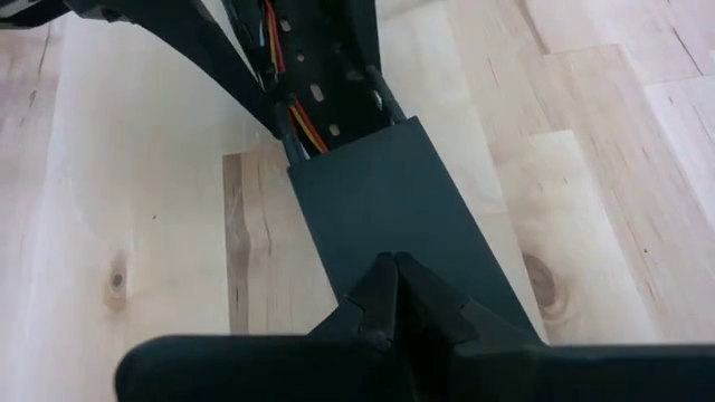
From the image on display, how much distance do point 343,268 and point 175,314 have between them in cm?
9.0

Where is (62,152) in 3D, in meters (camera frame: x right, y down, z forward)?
(-0.150, -0.025, 0.179)

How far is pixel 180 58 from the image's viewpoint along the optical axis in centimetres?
19.4

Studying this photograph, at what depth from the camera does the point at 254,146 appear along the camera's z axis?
175 mm

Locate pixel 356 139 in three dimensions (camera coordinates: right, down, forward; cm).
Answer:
(-0.1, -2.3, 13.2)

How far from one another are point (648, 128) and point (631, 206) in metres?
0.042

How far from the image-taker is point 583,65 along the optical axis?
0.181 meters

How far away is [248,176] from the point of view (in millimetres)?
170

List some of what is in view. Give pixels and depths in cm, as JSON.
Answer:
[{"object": "flat cover", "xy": [384, 201], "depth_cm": 11.3}]

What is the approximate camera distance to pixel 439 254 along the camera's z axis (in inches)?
4.19

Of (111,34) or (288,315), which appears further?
(111,34)

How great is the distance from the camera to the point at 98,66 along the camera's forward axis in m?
0.195

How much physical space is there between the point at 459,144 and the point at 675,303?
0.357ft

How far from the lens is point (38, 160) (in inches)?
7.00

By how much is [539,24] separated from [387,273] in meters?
0.177

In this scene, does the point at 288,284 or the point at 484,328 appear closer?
the point at 484,328

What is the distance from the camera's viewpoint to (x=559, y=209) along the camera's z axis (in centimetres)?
15.9

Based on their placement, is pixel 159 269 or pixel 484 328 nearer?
pixel 484 328
